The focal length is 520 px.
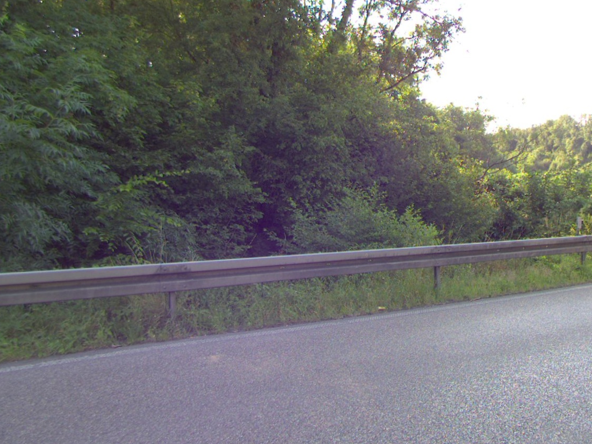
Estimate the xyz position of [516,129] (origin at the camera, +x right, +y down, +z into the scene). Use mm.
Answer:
(10613, -4283, 23696)

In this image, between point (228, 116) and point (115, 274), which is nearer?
point (115, 274)

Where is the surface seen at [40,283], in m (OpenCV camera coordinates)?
(-2.48, 0.57, 5.45)

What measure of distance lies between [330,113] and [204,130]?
144 inches

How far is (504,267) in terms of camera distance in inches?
360

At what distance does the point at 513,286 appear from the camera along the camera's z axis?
8.14 meters

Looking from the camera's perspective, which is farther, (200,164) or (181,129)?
(181,129)

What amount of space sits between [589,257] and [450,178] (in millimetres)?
8997

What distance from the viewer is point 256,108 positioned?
14284 mm

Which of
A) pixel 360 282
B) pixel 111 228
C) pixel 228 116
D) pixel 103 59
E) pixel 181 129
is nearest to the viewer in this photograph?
pixel 360 282

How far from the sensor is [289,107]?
46.3ft

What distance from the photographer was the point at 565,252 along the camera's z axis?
32.5 ft

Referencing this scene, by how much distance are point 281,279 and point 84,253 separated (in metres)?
3.51

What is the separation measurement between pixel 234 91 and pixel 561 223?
12.7 metres

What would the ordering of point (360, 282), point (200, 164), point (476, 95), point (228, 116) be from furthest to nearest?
point (476, 95) > point (228, 116) > point (200, 164) > point (360, 282)

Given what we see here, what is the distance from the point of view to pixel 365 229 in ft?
39.7

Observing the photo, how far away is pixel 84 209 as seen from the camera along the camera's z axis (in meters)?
9.12

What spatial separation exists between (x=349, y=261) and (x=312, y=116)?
7.87 m

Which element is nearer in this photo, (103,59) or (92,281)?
(92,281)

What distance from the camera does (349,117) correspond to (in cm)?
1924

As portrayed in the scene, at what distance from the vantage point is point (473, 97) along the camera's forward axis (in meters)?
24.6

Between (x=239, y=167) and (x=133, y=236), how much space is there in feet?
15.9

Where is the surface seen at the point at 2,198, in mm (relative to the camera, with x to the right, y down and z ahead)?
(-4070, -332, 7794)
